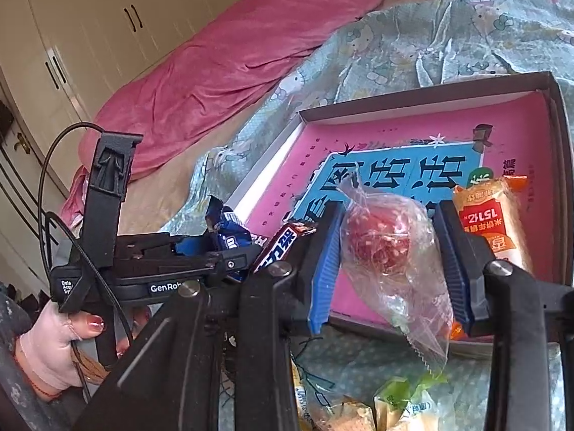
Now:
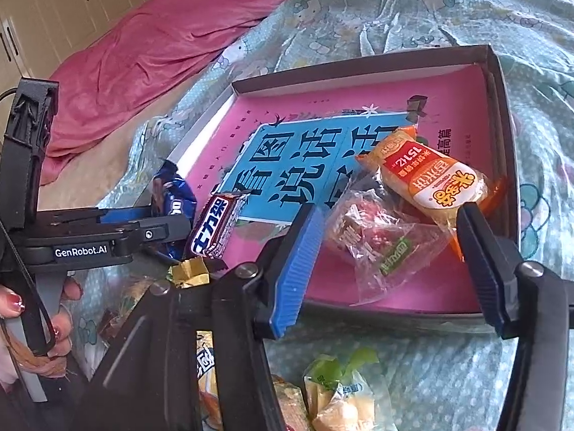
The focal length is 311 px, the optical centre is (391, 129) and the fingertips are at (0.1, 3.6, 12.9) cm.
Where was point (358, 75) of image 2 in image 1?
[422, 105]
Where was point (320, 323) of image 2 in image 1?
[395, 349]
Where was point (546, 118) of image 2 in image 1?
out of view
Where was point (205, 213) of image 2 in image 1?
[275, 241]
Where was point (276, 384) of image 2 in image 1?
[347, 402]
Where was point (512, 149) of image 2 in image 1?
[572, 175]
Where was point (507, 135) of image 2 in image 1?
[567, 162]
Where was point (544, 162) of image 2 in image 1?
out of view
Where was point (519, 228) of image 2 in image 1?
out of view
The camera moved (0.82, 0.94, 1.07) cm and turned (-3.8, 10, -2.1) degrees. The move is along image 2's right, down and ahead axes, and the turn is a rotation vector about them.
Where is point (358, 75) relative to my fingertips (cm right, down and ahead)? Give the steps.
Match in image 1: (422, 105)
Lens distortion: too large to triangulate
Depth by eye ≈ 30.9 cm
Right of the camera = (x - centre x) × depth / focal length = (358 - 391) × 30.9 / 311 = -3.3 cm
Down from the camera = (y - centre y) × depth / focal length = (75 - 129) × 30.9 / 311 = -5.4 cm
From the fingertips = (right, down, depth) - fingertips = (-3.3, -5.4, 30.9) - (0.1, 3.6, 12.9) = (-3.4, -9.0, 18.0) cm
Is that point where the fingertips would close? no
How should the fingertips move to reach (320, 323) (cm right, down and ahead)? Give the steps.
Match in image 1: (395, 349)
Lens distortion: too large to triangulate
Depth by eye ≈ 14.2 cm
Right of the camera ≈ -3.9 cm
Down from the camera ≈ 10.5 cm
From the fingertips = (right, down, depth) - fingertips = (-3.9, 10.5, 14.2) - (0.1, 3.6, 12.9) = (-4.0, 6.9, 1.3) cm
Is that point where the fingertips would close? no
